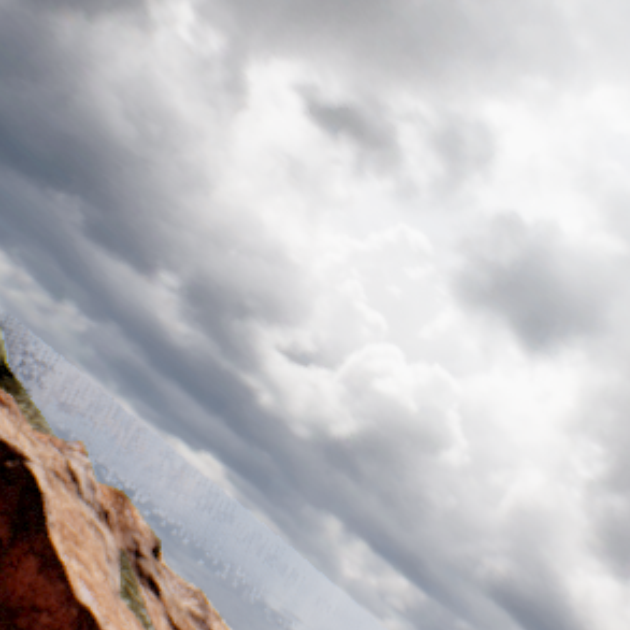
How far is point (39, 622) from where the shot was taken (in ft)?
121

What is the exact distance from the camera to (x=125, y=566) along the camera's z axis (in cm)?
5361

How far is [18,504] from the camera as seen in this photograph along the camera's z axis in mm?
38679

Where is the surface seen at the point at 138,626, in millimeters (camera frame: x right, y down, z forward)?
(-9631, 18180, 48687)

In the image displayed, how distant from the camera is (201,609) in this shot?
5889 cm

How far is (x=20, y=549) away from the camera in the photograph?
124ft

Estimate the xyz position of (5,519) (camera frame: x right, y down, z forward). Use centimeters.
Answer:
(-1374, 896, 3827)

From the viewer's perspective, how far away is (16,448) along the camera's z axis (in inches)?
1589

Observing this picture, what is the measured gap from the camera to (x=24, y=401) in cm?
6047

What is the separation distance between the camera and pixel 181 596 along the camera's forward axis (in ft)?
191

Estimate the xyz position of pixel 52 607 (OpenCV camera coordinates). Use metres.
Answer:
(-11.04, 12.63, 37.01)

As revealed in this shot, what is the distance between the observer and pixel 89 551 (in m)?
43.5
